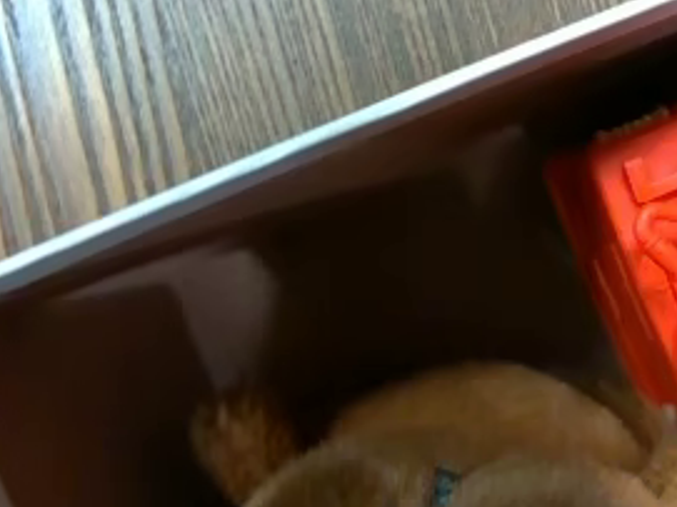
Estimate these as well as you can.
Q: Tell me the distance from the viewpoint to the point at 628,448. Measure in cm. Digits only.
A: 12.1
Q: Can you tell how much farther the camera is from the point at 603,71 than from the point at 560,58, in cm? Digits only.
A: 2.5
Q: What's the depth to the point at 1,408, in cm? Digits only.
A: 12.4
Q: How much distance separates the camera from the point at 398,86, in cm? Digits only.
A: 18.3
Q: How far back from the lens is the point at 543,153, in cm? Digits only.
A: 17.5
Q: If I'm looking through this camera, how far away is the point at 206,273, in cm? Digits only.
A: 19.0
